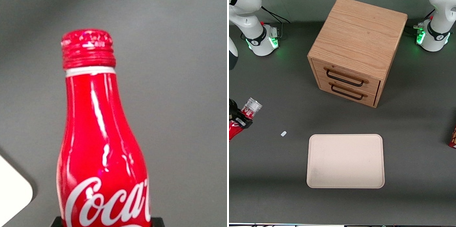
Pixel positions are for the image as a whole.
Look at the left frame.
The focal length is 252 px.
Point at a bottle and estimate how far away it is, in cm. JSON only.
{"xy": [104, 182], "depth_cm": 11.7}
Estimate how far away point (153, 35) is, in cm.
47.6
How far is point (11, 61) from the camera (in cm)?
44.8
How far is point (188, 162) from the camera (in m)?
0.544
